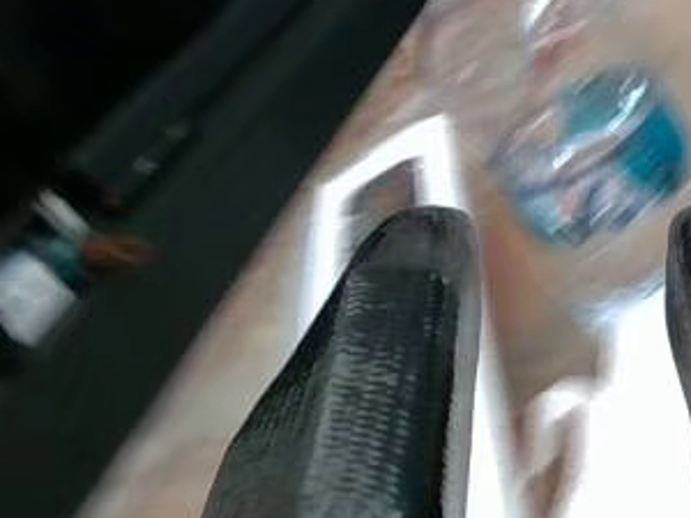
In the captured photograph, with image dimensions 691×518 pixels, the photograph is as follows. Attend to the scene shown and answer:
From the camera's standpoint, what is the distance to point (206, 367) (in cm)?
43.3

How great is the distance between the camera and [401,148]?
381 millimetres

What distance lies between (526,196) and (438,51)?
0.044 m

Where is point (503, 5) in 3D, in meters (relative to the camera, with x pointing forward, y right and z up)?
(0.218, 0.037, 0.061)

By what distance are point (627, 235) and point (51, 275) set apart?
96.8 centimetres

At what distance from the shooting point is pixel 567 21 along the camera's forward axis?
0.726 feet

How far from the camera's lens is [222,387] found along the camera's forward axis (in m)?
0.407

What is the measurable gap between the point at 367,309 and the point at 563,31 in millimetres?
168

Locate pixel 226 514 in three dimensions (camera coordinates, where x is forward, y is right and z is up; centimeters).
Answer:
(6.4, -0.7, -1.6)

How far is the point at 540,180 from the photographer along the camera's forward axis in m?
0.232

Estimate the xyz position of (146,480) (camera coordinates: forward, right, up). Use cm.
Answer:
(39.2, -7.6, -8.5)

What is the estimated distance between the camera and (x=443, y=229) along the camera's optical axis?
0.288 feet

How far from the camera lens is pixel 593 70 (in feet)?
0.740

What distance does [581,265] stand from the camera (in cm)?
24.6

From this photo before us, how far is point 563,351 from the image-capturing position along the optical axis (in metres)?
0.280

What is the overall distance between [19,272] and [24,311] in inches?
1.76

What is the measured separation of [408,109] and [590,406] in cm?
32.7
